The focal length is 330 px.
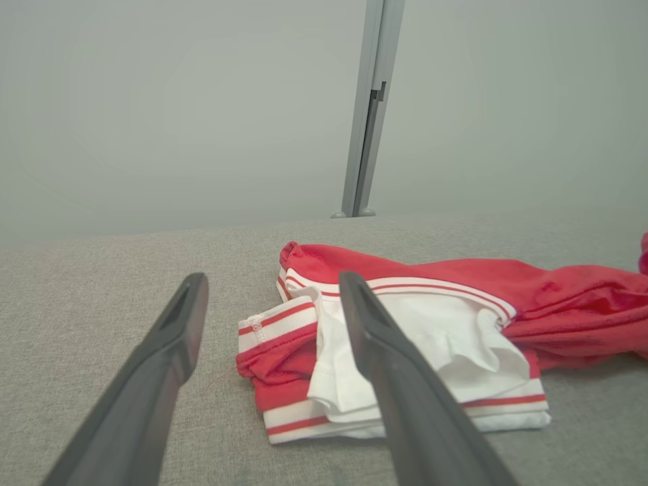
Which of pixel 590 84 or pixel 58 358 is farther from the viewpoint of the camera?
pixel 590 84

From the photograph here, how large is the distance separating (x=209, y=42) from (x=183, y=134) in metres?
0.161

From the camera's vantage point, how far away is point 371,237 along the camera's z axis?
391 mm

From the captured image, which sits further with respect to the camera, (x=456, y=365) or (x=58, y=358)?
(x=58, y=358)

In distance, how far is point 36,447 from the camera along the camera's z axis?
0.151 metres

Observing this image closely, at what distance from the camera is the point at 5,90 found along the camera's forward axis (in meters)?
0.471

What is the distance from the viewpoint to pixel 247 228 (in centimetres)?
39.5

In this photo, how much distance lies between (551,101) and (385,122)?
393mm

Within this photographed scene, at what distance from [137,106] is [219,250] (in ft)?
1.274

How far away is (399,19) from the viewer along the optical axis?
0.623 m

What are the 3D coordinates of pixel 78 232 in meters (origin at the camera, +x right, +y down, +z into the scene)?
(-0.496, -0.023, 0.610)

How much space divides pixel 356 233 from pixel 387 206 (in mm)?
436

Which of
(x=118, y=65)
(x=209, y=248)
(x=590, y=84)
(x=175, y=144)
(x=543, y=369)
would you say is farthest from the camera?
(x=590, y=84)

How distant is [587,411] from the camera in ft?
0.698

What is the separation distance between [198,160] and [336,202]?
312mm

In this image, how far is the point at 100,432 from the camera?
51mm

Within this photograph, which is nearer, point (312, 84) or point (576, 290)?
point (576, 290)

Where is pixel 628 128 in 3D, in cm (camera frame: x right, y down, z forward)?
(76.1, -28.6, 88.6)

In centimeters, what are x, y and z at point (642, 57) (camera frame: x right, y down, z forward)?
(72.5, -42.1, 79.8)

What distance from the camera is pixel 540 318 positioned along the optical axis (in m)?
0.228

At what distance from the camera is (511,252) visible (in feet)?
1.272

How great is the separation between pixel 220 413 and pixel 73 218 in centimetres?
62.1

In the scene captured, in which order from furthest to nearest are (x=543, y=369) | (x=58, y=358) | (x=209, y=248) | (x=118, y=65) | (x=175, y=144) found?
(x=175, y=144) > (x=118, y=65) > (x=209, y=248) > (x=543, y=369) > (x=58, y=358)
